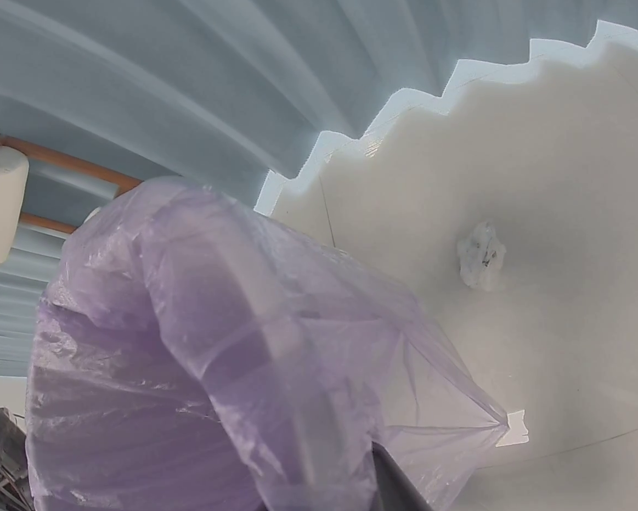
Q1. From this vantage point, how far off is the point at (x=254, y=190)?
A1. 855 mm

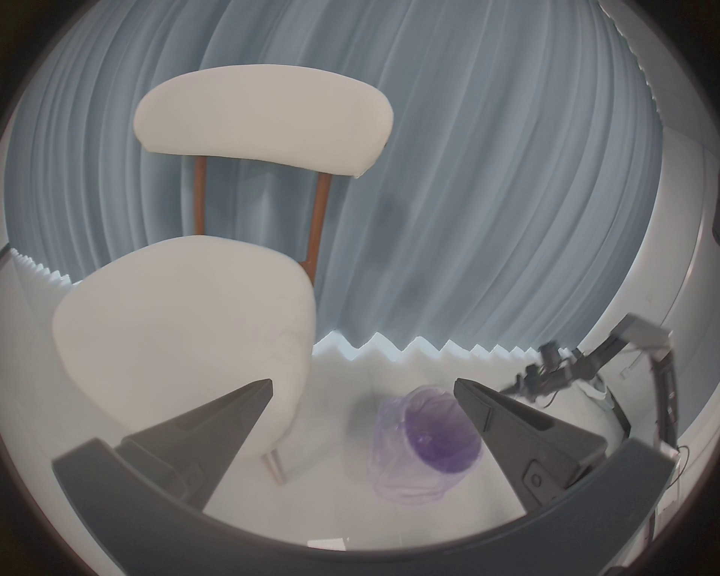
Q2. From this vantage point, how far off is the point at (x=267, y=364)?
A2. 183 mm

